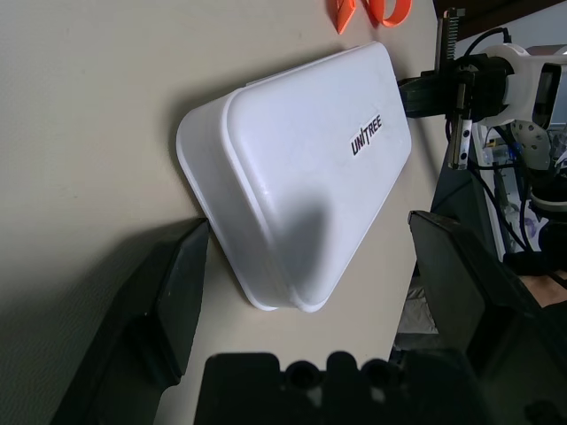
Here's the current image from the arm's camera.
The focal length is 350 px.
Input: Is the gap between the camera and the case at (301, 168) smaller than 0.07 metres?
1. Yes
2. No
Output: 2
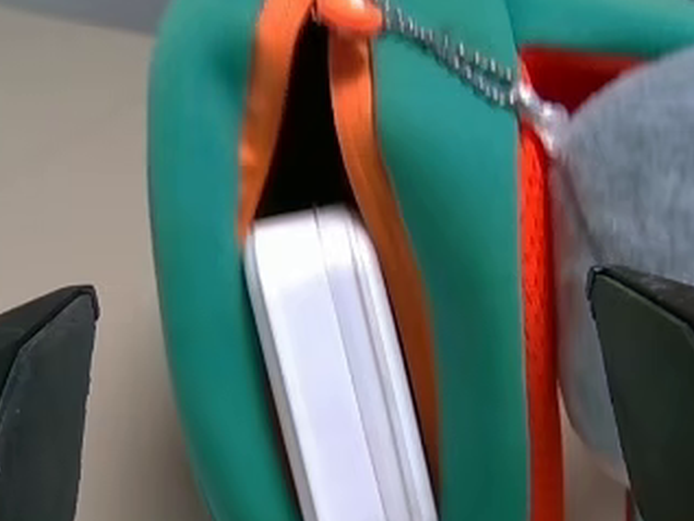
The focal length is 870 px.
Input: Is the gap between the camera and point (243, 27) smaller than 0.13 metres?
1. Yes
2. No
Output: 2
